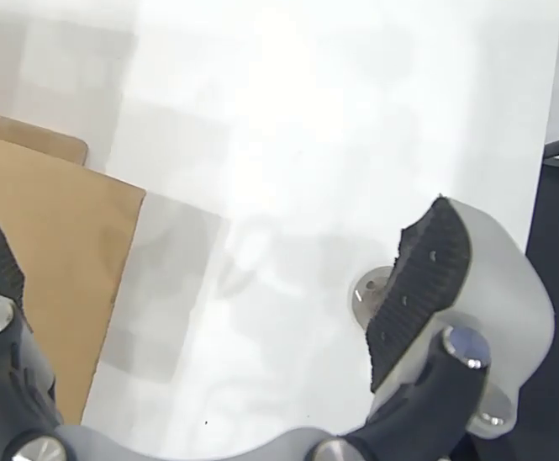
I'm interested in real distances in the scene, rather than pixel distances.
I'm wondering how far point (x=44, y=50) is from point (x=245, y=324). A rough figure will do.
30 centimetres.
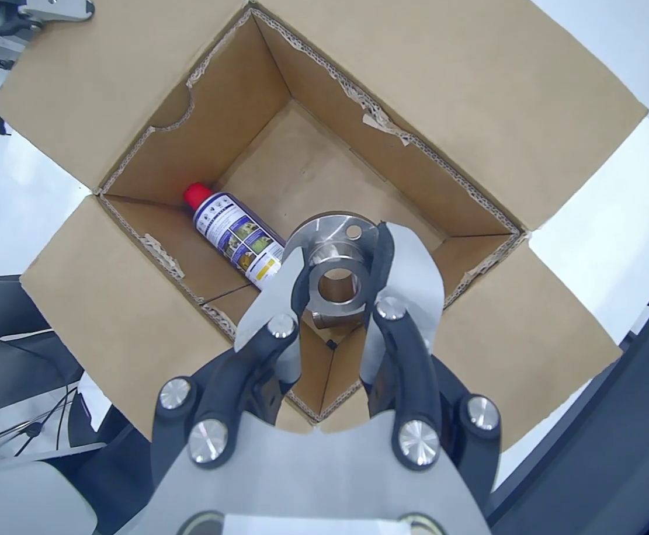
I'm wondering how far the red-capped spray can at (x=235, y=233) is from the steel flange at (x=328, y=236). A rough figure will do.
23 centimetres.
